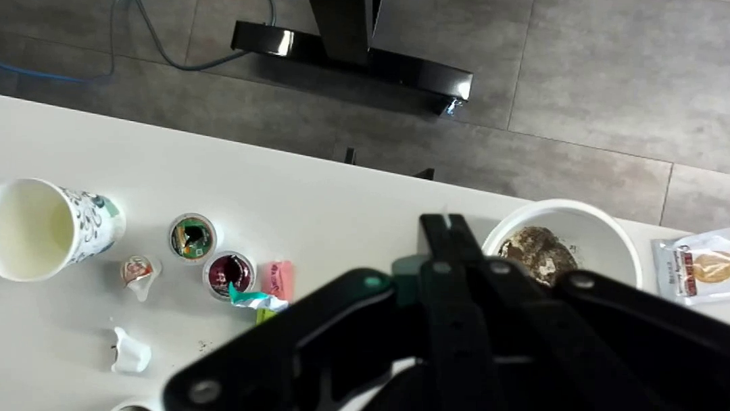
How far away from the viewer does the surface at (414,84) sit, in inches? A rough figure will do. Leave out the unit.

49

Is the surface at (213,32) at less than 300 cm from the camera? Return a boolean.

True

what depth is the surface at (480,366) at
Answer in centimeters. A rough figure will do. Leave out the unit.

9

